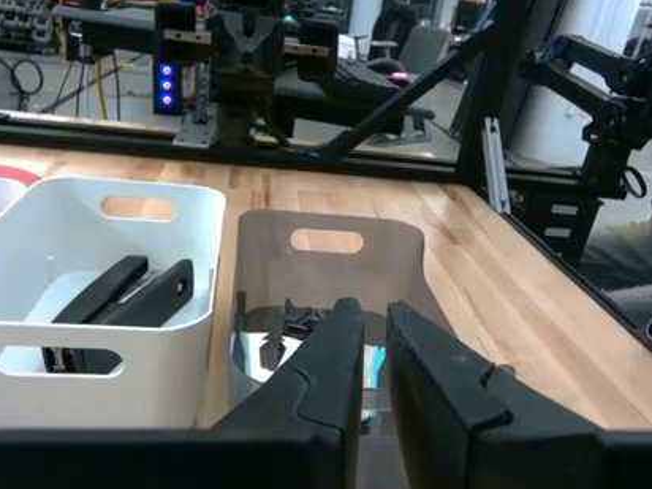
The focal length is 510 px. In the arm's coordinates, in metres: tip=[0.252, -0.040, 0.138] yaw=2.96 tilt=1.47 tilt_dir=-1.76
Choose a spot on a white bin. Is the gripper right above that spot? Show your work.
White bin: pixel (54, 242)
Spot straight below the gripper: below the image
Offset right in the image ≈ -0.207 m
Offset up in the image ≈ 0.264 m
Image right, in the arm's axes = (cos(yaw), sin(yaw)) = (cos(2.96), sin(2.96)) = (-0.984, 0.181)
Image up, in the arm's axes = (-sin(yaw), cos(yaw)) = (-0.181, -0.984)
Move = offset right · image right + offset up · image up = -0.207 · (-0.984, 0.181) + 0.264 · (-0.181, -0.984) = (0.156, -0.297) m
Target = tip + move = (0.252, -0.040) + (0.156, -0.297) = (0.408, -0.337) m
Distance to move = √(0.156² + (-0.297)²) = 0.335 m
Lined up (within 0.02 m)? 0.335 ≥ 0.02, so no
